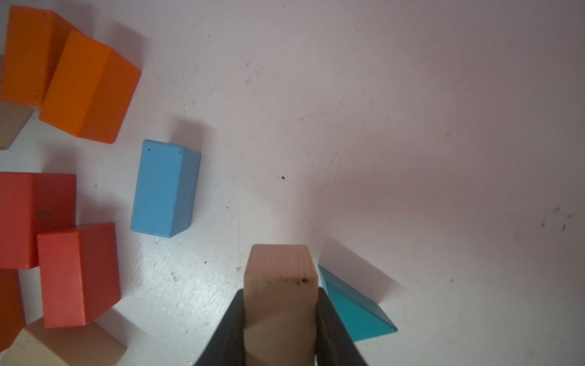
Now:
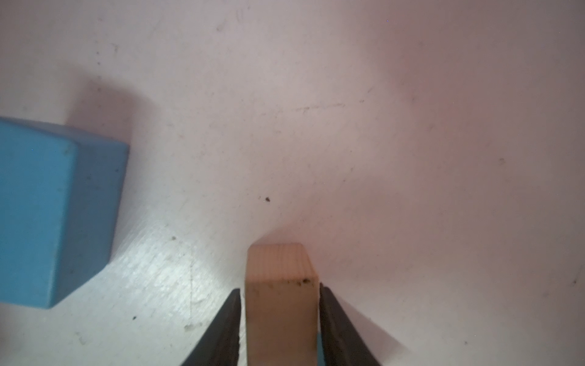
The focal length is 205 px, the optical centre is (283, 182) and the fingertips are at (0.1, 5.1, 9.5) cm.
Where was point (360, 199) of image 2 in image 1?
[345, 171]
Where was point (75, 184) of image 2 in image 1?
[181, 170]
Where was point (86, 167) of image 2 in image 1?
[185, 162]
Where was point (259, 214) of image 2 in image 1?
[279, 188]
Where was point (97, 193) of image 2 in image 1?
[189, 177]
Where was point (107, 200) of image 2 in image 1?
[192, 182]
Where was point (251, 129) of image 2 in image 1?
[269, 135]
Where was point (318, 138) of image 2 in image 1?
[311, 135]
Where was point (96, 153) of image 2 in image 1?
[190, 154]
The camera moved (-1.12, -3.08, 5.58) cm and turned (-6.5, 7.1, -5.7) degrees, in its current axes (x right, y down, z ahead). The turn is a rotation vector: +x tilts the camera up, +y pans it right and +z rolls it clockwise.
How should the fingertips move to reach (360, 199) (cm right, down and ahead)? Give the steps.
Match in image 1: (345, 171)
Lens distortion: small
Corrected for the turn = (345, 171) rotated by (6.5, -7.1, 5.7) degrees = (321, 153)
Parallax in y = 153 - 199 = -46 px
Pixels from centre = 153 - 182 = -29 px
Depth = (focal length * move down - pixels from centre * move ahead) / parallax = (205 * (-3.08) - (-29) * 5.58) / (-46) = (-631.4 - (-161.82)) / (-46) = -469.58 / (-46) = 10.2 cm
Right of the camera = (x - centre x) * depth / focal length = (360 - 283) * 10.2 / 205 = 3.8 cm
Down from the camera = (y - centre y) * depth / focal length = (199 - 182) * 10.2 / 205 = 0.8 cm
Offset = (right, down, depth) - fingertips = (3.8, 0.8, 10.2) - (0.1, 5.1, 9.5) = (3.7, -4.3, 0.7) cm
Between the fingers? no
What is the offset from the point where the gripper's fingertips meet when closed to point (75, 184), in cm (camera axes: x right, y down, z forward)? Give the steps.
Match in image 1: (181, 170)
Lens distortion: small
Corrected for the turn = (181, 170) rotated by (6.5, -7.1, 5.7) degrees = (148, 132)
Parallax in x = 148 - 75 = 73 px
Pixels from centre = 148 - 283 = -135 px
Depth = (focal length * move right - pixels from centre * move ahead) / parallax = (205 * (-1.12) - (-135) * 5.58) / 73 = (-229.6 - (-753.3)) / 73 = 523.7 / 73 = 7.2 cm
Right of the camera = (x - centre x) * depth / focal length = (75 - 283) * 7.2 / 205 = -7.3 cm
Down from the camera = (y - centre y) * depth / focal length = (184 - 182) * 7.2 / 205 = 0.1 cm
Offset = (right, down, depth) - fingertips = (-7.3, 0.1, 7.2) - (0.1, 5.1, 9.5) = (-7.4, -5.0, -2.3) cm
Between the fingers? no
